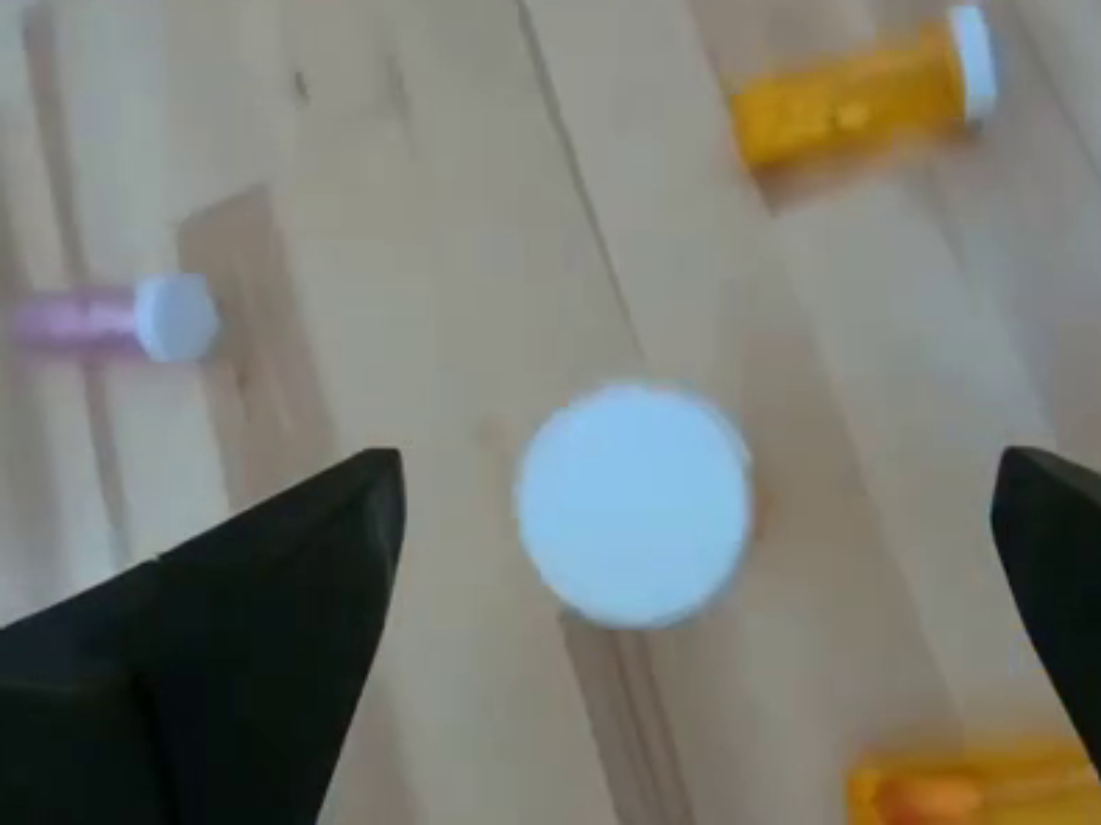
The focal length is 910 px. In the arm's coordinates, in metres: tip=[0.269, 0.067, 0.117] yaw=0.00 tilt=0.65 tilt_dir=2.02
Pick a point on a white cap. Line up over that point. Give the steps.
White cap: at (636, 464)
Spot straight below the gripper: (817, 510)
Gap right in the image ≈ -0.026 m
Gap up in the image ≈ 0.007 m
Image right, in the arm's axes = (cos(yaw), sin(yaw)) = (cos(0.00), sin(0.00)) = (1.000, 0.000)
Image up, in the arm's axes = (-sin(yaw), cos(yaw)) = (0.000, 1.000)
Move = gap right × image right + gap up × image up = -0.026 × (1.000, 0.000) + 0.007 × (0.000, 1.000) = (-0.026, 0.007) m
Goal = tip + move = (0.269, 0.067) + (-0.026, 0.007) = (0.243, 0.074) m
Distance to move = √((-0.026)² + 0.007²) = 0.027 m
Already lined up (within 0.02 m)? 0.027 ≥ 0.02, so no
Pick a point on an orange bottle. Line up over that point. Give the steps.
Orange bottle: at (915, 87)
Spot straight below the gripper: (817, 510)
Gap right in the image ≈ 0.029 m
Gap up in the image ≈ 0.099 m
Image right, in the arm's axes = (cos(yaw), sin(yaw)) = (cos(0.00), sin(0.00)) = (1.000, 0.000)
Image up, in the arm's axes = (-sin(yaw), cos(yaw)) = (0.000, 1.000)
Move = gap right × image right + gap up × image up = 0.029 × (1.000, 0.000) + 0.099 × (0.000, 1.000) = (0.029, 0.099) m
Goal = tip + move = (0.269, 0.067) + (0.029, 0.099) = (0.298, 0.166) m
Distance to move = √(0.029² + 0.099²) = 0.103 m
Already lined up (within 0.02 m)? 0.103 ≥ 0.02, so no
